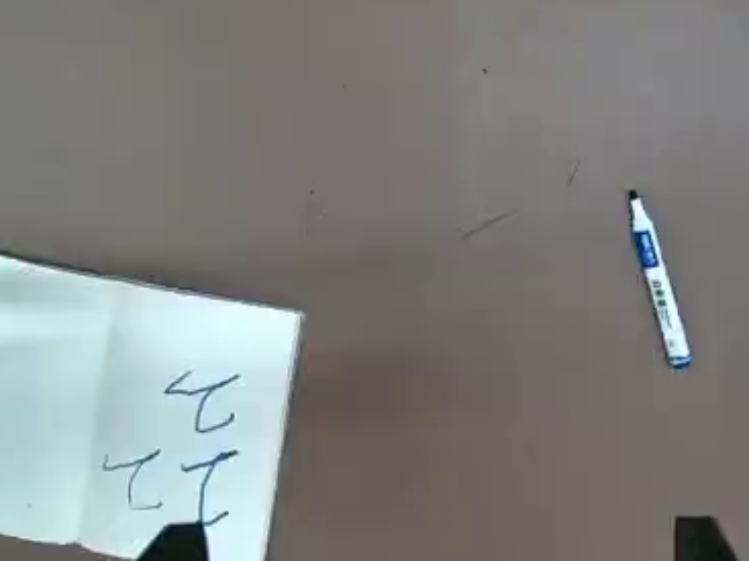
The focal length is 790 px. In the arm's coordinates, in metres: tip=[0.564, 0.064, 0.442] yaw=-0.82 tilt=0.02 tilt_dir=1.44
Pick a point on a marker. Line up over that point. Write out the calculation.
Marker: at (641, 227)
Spot straight below the gripper: (491, 261)
Offset right in the image ≈ 0.110 m
Offset up in the image ≈ 0.025 m
Image right, in the arm's axes = (cos(yaw), sin(yaw)) = (cos(-0.82), sin(-0.82)) = (0.682, -0.731)
Image up, in the arm's axes = (-sin(yaw), cos(yaw)) = (0.731, 0.682)
Move = offset right * image right + offset up * image up = 0.110 * (0.682, -0.731) + 0.025 * (0.731, 0.682) = (0.093, -0.063) m
Target = tip + move = (0.564, 0.064) + (0.093, -0.063) = (0.657, 0.001) m
Distance to move = sqrt(0.093^2 + (-0.063)^2) = 0.112 m
Lined up already (within 0.02 m)? 0.112 >= 0.02, so no
